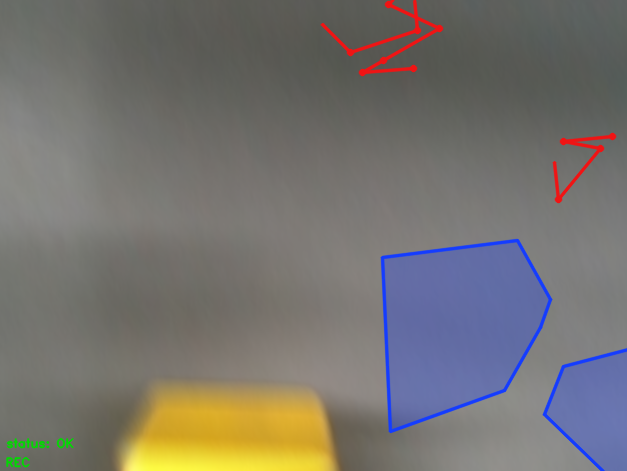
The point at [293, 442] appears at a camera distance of 7 inches.
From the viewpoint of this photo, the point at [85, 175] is 8 inches away.
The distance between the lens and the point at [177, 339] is 8 inches.
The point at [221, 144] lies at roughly 8 inches from the camera.
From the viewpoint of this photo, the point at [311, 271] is 8 inches away.
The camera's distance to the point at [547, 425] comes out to 8 inches.
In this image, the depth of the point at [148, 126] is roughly 8 inches.
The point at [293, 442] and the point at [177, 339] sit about 2 inches from each other.
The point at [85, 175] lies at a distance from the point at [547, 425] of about 6 inches.
